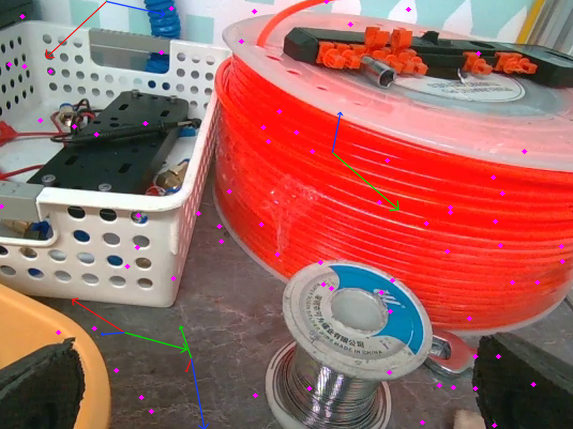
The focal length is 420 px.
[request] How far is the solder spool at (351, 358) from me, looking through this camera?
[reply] ~155 millimeters
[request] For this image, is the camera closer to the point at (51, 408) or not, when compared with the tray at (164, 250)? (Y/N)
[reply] Y
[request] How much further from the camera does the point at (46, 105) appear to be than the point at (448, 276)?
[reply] ~187 millimeters
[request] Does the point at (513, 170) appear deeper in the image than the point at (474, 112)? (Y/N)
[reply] N
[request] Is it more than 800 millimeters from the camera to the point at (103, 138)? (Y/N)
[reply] N
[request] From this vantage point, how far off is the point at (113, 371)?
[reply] ~199 millimeters
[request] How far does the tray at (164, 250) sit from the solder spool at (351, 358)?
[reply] ~103 millimeters
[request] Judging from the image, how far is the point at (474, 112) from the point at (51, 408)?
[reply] ~242 millimeters
